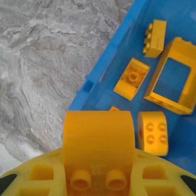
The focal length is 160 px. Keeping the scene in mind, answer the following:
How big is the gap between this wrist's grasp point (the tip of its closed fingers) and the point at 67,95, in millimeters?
183

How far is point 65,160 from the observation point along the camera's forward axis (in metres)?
0.066

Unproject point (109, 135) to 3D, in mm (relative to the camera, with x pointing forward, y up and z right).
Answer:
(66, -15, 5)

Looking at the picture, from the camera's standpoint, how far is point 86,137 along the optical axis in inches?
2.56

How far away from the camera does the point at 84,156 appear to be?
6.5cm

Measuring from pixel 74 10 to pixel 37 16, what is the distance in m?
0.066

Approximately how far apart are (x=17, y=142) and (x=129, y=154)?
0.791 ft

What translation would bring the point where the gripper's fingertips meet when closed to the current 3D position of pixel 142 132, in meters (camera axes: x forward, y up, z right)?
(0.130, -0.013, 0.062)

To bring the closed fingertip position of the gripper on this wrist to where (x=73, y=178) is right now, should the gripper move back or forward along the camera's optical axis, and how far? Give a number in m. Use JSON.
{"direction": "back", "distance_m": 0.026}

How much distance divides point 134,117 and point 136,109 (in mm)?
13

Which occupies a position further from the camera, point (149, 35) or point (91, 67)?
point (91, 67)

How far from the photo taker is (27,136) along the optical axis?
0.256 metres

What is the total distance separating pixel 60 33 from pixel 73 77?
0.083 m

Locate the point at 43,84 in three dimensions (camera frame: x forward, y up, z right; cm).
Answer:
(26.7, 2.3, -9.1)

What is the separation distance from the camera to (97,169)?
0.065 m

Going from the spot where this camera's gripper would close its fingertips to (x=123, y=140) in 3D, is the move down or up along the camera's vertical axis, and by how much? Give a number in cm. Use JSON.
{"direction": "up", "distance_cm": 1.8}

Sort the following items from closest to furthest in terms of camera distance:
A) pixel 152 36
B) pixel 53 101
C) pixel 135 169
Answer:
1. pixel 135 169
2. pixel 152 36
3. pixel 53 101

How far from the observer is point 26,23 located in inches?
11.10

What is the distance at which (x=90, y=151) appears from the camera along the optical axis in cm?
6.5

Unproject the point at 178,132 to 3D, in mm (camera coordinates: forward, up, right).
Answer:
(232, -50, 117)

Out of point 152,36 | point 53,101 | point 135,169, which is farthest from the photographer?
point 53,101

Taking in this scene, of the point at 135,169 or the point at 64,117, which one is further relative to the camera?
the point at 64,117

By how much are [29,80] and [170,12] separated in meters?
0.238

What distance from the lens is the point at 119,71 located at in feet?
0.865

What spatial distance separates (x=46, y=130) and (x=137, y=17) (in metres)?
0.205

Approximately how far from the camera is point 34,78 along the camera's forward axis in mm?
268

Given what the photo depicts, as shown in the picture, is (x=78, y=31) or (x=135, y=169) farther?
(x=78, y=31)
